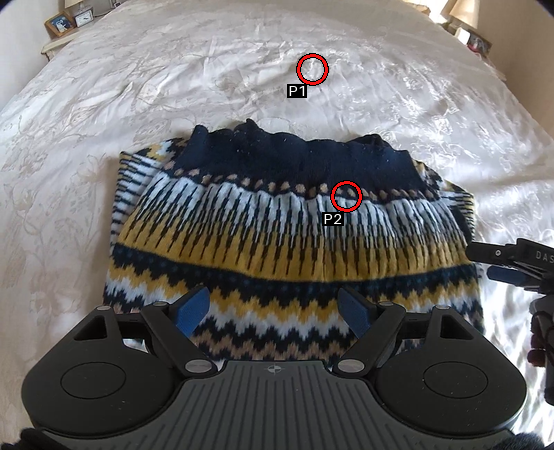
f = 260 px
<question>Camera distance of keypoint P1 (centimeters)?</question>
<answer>It's 40.1 cm away.</answer>
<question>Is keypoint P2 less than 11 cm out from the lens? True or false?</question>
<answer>False.</answer>
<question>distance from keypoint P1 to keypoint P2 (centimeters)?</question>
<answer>Somewhere around 30.0 cm.</answer>
